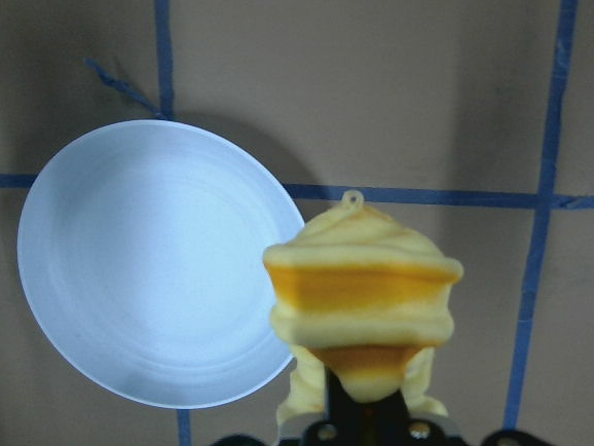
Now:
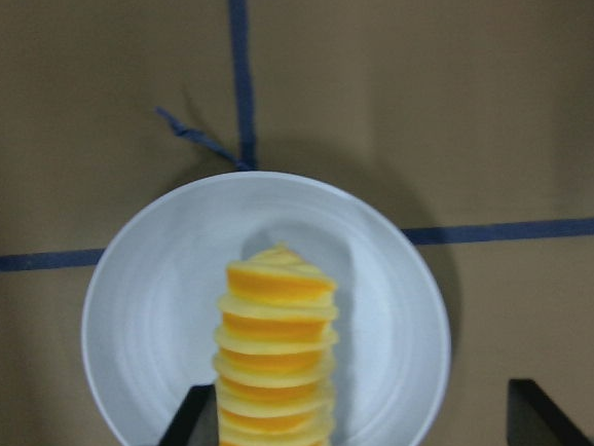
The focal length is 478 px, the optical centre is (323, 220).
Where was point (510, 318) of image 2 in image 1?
hidden
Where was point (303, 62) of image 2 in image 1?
[216, 32]
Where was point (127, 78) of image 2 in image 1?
[67, 31]
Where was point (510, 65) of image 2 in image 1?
[387, 53]
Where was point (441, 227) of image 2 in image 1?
[324, 185]
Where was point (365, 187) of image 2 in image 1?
[263, 145]
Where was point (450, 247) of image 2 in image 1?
[330, 202]
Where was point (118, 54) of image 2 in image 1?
[60, 9]
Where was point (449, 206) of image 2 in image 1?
[331, 168]
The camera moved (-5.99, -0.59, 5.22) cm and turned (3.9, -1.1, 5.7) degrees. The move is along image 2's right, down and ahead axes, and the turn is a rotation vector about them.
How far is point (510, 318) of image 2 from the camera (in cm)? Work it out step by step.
Same point in image 1: hidden, so can't triangulate
Estimated depth ≈ 27.3 cm
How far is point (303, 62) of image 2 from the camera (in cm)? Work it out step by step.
Same point in image 1: (216, 32)
Lens distortion: small
Corrected for the turn = (216, 32) rotated by (-3.9, 1.1, -5.7) degrees = (212, 80)
Parallax in x = 212 - 303 = -91 px
Pixels from centre = 212 - 323 = -111 px
Depth = (focal length × move right - pixels from centre × move ahead) / parallax = (478 × (-5.99) - (-111) × 5.22) / (-91) = (-2863.22 - (-579.42)) / (-91) = -2283.8 / (-91) = 25.1 cm
